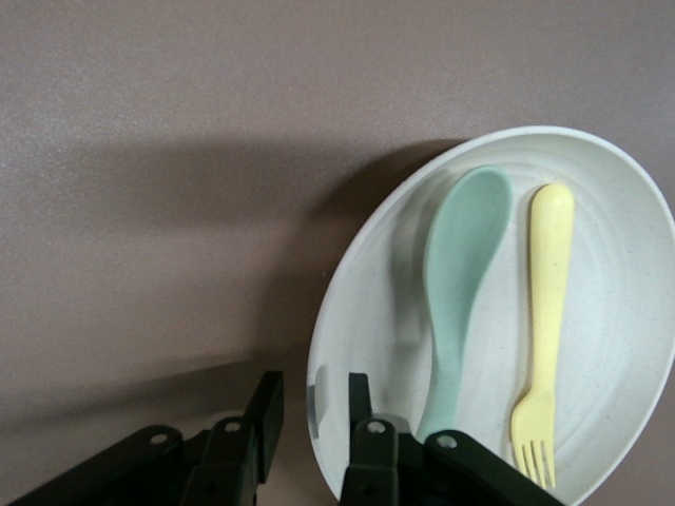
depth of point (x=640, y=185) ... 18.5 centimetres
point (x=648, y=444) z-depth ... 26.8 centimetres
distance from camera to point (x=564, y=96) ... 19.4 centimetres
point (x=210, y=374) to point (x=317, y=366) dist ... 4.5 centimetres
